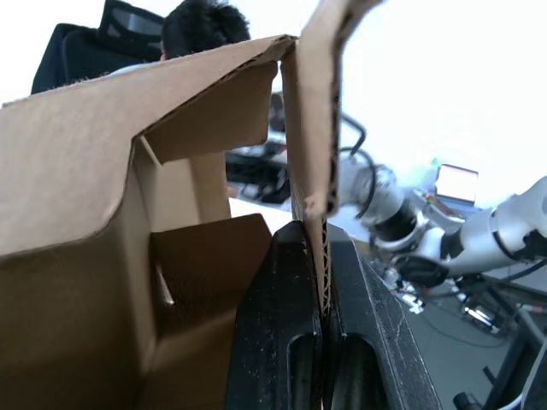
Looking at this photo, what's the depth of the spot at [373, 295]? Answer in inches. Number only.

2.6

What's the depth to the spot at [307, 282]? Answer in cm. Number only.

6.7

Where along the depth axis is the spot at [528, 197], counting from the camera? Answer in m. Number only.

0.312

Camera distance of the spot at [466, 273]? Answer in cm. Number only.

37.8

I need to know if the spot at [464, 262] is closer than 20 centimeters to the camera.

No

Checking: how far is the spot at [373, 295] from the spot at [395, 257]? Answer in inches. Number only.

15.1

